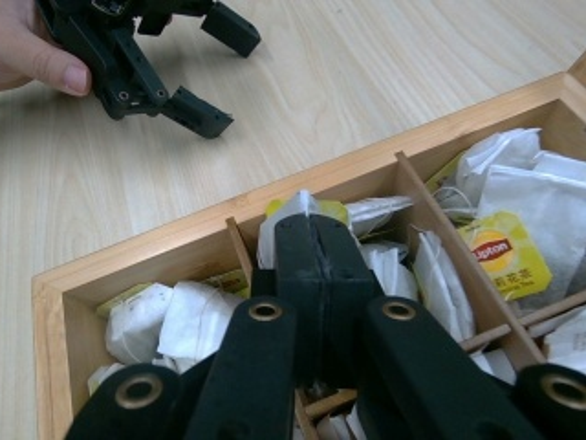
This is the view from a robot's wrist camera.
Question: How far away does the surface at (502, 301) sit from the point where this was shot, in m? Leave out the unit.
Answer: 0.128

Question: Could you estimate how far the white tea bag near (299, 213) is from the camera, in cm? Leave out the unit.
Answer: 11.9

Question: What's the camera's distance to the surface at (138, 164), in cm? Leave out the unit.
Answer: 26.6

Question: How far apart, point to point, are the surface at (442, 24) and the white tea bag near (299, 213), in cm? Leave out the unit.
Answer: 25.3

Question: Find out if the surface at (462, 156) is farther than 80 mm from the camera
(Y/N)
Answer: Y.

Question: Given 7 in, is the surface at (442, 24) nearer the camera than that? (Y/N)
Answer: N.

